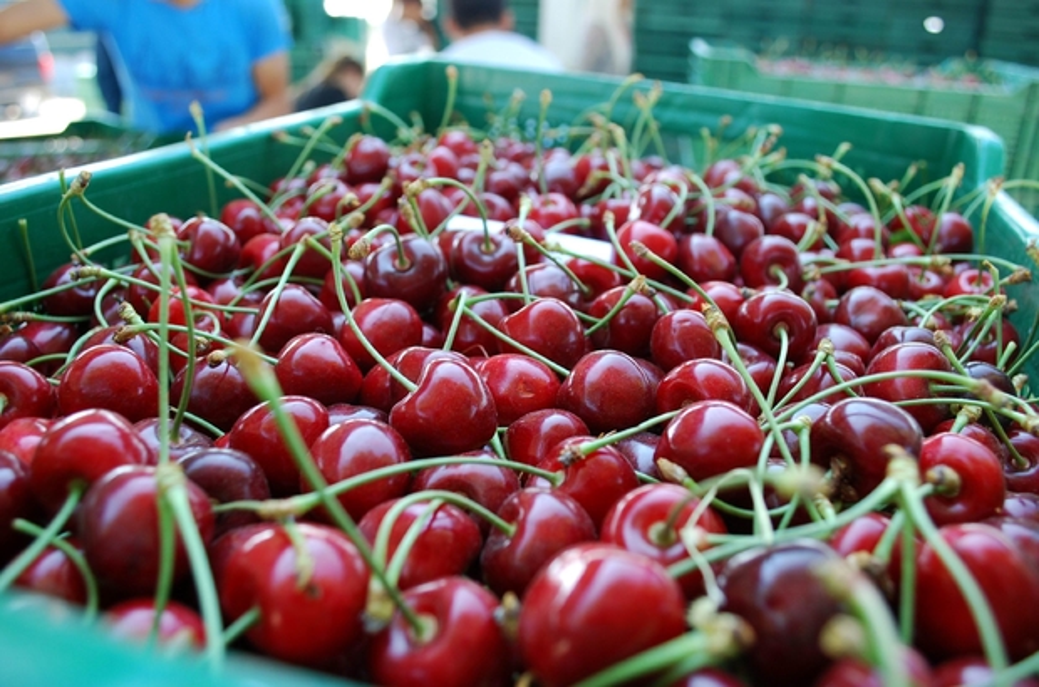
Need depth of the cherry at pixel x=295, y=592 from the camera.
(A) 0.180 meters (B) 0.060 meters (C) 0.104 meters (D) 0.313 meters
A
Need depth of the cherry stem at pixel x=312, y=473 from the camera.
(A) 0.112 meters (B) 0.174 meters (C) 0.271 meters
B
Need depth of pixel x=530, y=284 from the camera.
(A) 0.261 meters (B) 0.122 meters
A
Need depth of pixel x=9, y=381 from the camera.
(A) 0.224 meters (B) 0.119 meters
A
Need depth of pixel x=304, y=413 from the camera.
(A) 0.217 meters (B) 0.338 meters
A
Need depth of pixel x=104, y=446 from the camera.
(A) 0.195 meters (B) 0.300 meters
A
